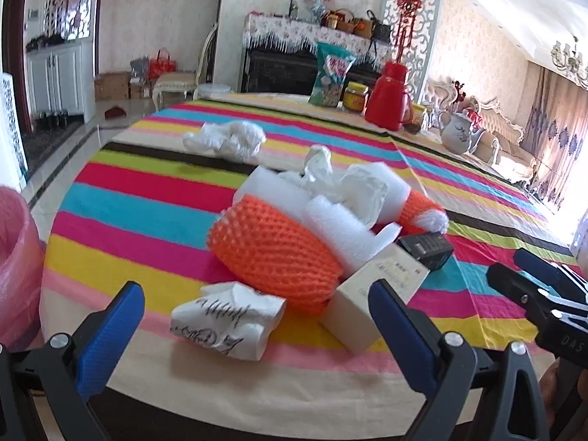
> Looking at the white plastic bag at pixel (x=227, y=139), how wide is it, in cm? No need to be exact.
Looks like 6 centimeters.
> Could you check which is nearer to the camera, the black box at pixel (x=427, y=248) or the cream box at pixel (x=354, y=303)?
The cream box is the nearer one.
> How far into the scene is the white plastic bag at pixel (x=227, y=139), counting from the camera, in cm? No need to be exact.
Approximately 43 centimeters.
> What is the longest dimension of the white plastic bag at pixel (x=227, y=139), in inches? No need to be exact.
Around 4 inches, longest side.
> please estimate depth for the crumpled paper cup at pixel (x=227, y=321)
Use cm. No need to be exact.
Roughly 17 centimeters.
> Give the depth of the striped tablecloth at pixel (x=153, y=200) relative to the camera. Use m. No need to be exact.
That's 0.34 meters.
